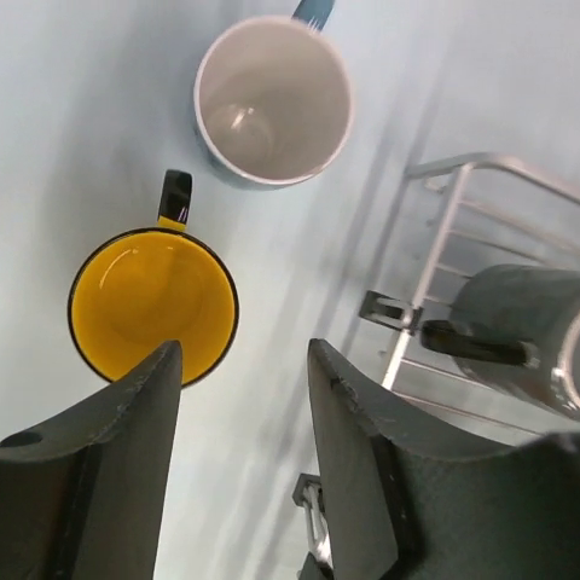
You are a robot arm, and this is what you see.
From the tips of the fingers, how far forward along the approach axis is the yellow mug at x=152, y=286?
~12.6cm
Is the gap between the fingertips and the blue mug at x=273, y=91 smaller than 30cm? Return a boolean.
true
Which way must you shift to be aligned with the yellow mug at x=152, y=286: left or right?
left
